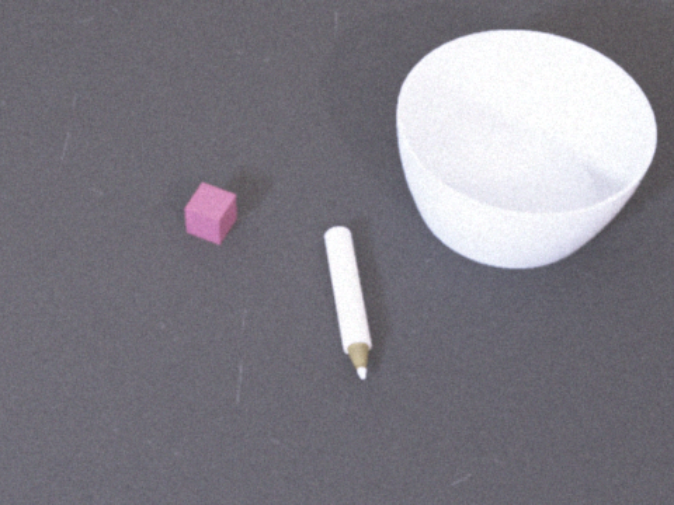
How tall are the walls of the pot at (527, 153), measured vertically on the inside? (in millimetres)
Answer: 63
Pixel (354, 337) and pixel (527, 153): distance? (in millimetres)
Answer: 176
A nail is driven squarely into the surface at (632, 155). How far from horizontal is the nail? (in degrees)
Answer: 13
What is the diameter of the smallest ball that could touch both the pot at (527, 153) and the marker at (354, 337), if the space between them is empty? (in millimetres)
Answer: 41
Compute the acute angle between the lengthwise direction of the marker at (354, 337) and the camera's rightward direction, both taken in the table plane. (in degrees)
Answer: 82
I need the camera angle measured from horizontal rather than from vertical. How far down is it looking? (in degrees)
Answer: 53
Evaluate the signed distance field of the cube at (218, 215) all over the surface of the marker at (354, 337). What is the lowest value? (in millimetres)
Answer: 53
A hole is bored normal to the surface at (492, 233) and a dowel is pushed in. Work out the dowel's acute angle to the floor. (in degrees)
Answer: 11
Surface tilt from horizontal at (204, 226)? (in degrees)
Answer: 90
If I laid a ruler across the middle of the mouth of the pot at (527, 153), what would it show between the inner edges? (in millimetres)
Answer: 133
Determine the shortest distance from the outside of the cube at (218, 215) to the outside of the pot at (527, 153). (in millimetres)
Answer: 94
